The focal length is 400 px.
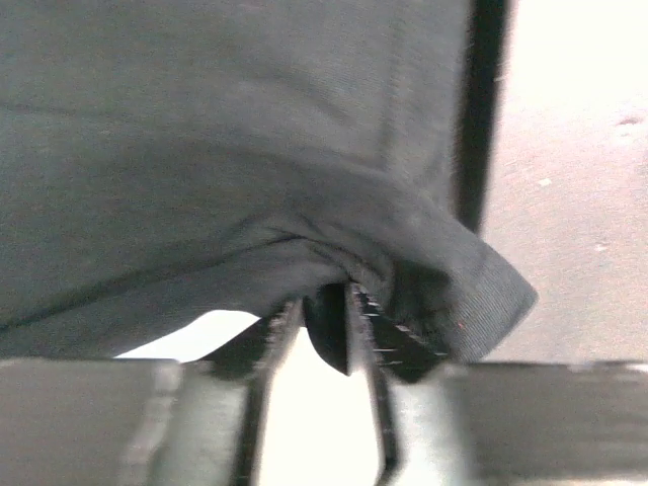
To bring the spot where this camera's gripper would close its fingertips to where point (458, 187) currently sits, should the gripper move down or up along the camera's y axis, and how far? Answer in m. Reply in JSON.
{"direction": "up", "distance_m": 0.039}

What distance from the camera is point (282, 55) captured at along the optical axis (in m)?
0.121

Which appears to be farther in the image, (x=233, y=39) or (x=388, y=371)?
(x=233, y=39)

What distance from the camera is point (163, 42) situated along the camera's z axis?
11.4 centimetres

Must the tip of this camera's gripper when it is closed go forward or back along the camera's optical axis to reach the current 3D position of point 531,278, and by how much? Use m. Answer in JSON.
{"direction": "forward", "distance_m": 0.024}

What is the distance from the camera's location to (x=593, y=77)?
0.142m

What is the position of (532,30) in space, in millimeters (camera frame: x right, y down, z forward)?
(70, -71, 131)

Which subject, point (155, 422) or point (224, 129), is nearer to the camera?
point (155, 422)

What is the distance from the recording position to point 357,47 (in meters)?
0.125

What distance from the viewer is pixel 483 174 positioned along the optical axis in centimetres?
15.0

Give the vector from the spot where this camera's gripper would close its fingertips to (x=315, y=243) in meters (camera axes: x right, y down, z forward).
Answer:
(-0.002, -0.017, -0.008)

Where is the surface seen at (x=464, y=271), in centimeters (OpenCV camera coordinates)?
(5.2, 1.1, 14.6)

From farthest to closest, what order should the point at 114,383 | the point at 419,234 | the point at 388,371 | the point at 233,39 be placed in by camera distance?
1. the point at 419,234
2. the point at 233,39
3. the point at 388,371
4. the point at 114,383

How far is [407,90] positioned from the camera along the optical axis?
5.26 inches

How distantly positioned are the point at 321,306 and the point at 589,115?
125 mm

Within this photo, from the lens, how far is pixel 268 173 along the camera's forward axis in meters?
0.129

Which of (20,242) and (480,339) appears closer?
(20,242)

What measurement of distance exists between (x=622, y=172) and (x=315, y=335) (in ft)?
0.467

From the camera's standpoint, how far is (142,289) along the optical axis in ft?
0.436

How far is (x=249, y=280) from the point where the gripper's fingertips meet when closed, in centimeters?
2.8

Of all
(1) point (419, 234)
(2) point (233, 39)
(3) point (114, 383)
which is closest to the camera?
(3) point (114, 383)

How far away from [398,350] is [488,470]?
0.049 m

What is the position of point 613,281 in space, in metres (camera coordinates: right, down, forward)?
(0.136, 0.019, 0.183)

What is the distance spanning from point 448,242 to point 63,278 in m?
0.132

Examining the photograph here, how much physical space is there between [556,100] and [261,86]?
10.7cm

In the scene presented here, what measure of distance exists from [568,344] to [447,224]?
0.107 metres

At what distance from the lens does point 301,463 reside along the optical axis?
19.2cm
